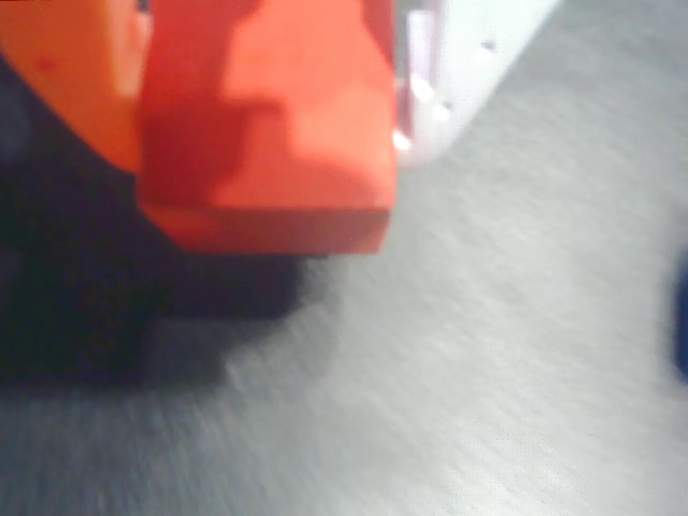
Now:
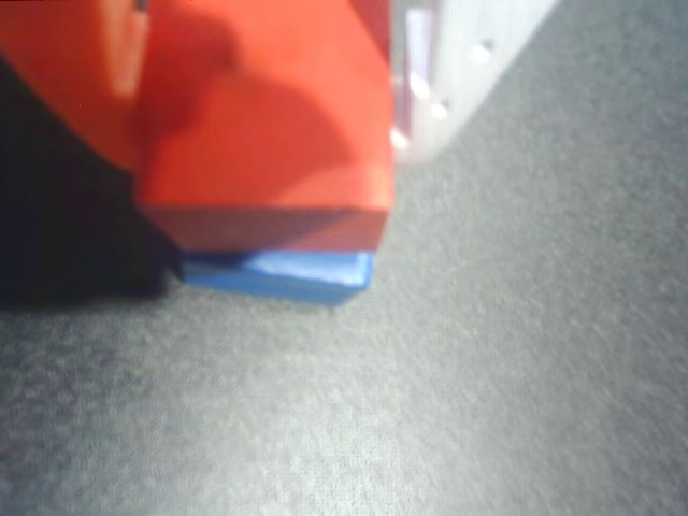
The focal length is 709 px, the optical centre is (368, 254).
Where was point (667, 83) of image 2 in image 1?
out of view
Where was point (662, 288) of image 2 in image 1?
out of view
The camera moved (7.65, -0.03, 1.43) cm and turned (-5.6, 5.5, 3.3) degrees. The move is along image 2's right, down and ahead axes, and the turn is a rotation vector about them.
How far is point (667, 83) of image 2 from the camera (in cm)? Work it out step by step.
In image 1: out of view, so can't triangulate
Estimated depth ≈ 9.9 cm
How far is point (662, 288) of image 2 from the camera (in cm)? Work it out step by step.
In image 1: out of view, so can't triangulate
Estimated depth ≈ 9.1 cm
